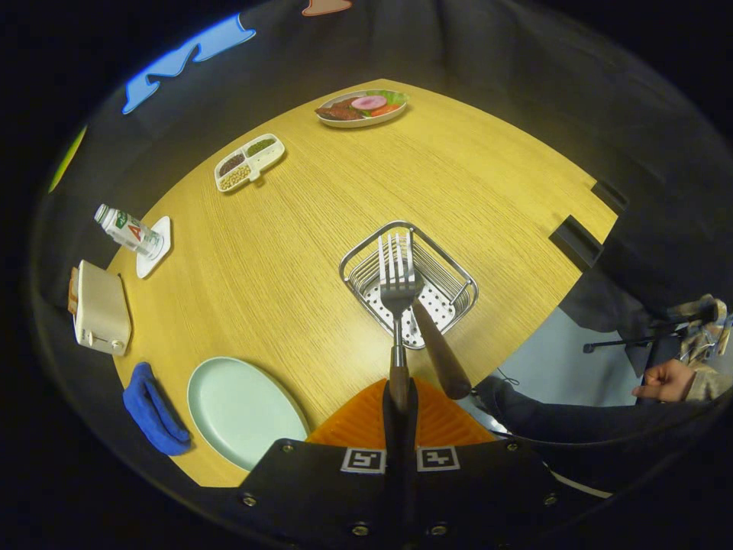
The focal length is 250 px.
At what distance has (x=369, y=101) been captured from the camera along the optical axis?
418 millimetres

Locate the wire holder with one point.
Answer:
(358, 263)

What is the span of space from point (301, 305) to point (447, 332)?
17.3 centimetres

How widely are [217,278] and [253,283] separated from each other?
0.077 m

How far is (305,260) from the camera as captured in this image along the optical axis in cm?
31.7

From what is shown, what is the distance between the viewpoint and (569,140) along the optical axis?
283 millimetres

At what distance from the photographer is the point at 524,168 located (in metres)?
0.309

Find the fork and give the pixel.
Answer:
[397,286]

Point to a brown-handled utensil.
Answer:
[440, 350]

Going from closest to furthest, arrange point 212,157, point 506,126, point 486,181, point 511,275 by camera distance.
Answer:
point 511,275 → point 486,181 → point 506,126 → point 212,157

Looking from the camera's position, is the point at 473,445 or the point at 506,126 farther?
the point at 506,126

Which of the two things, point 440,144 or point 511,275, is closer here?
point 511,275

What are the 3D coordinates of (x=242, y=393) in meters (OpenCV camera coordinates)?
(-0.163, 0.165, 0.255)

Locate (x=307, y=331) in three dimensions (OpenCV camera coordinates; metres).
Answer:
(-0.071, 0.075, 0.284)

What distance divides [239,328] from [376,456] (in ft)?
0.985

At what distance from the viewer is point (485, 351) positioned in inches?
9.18

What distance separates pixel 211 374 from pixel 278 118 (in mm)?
650

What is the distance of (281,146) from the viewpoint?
41.5cm

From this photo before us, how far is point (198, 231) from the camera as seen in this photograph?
0.386 m

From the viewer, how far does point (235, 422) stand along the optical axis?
24.2 centimetres
